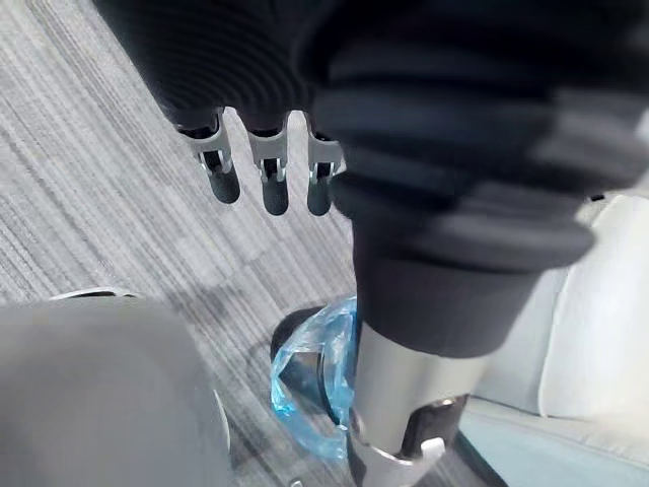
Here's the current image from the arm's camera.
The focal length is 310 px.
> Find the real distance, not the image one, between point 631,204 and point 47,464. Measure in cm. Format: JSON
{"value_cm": 108.4}
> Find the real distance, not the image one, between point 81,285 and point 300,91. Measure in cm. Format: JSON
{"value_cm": 58.1}
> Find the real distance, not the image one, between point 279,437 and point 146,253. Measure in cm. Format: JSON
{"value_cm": 43.4}
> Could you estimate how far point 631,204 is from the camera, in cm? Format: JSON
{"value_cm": 75.4}
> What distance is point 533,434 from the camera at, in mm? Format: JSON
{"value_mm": 504}
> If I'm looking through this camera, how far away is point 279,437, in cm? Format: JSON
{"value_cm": 61.1}
